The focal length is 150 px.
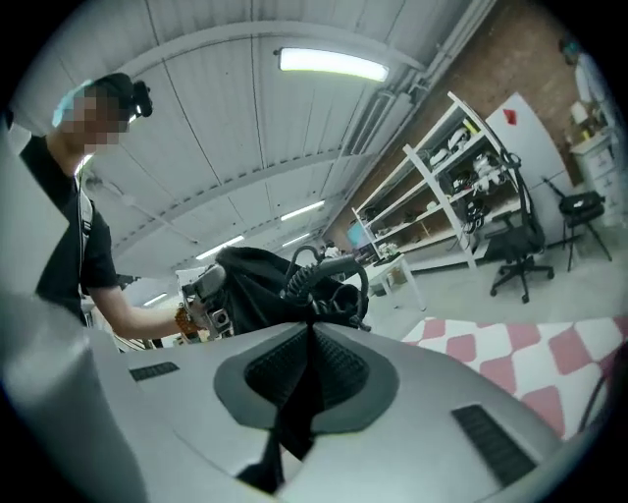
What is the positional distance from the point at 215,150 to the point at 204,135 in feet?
0.920

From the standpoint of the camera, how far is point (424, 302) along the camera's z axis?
165.7 centimetres

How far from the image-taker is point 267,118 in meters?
1.432

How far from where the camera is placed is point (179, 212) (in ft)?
6.288

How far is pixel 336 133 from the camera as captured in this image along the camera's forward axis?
84.80 inches

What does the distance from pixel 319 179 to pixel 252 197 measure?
1607mm

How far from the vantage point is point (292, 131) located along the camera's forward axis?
1.799m

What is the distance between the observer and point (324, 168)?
9.842 ft

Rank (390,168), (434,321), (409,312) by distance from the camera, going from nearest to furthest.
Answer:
(434,321), (409,312), (390,168)

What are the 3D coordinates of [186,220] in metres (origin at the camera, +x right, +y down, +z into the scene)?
(-2.407, -0.569, 2.317)

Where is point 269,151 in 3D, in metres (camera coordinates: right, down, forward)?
(-0.662, -1.509, 1.984)

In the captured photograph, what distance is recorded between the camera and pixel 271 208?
3.650 meters

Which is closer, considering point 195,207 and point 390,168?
point 195,207

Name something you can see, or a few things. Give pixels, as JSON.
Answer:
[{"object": "coiled black cord", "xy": [316, 273]}]

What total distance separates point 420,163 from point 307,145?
1786mm

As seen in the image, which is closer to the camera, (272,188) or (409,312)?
(409,312)

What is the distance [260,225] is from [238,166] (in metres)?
2.370

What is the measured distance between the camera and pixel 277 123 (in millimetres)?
1564
